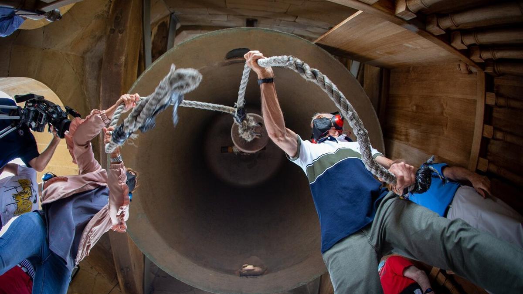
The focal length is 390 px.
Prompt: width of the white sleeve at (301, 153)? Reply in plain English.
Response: In reality, the white sleeve at (301, 153) is 0.17 metres wide.

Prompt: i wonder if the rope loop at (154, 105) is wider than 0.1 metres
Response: Yep.

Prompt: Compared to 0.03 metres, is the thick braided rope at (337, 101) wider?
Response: Yep.

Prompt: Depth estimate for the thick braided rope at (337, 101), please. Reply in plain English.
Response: From the lens, the thick braided rope at (337, 101) is about 1.53 metres away.

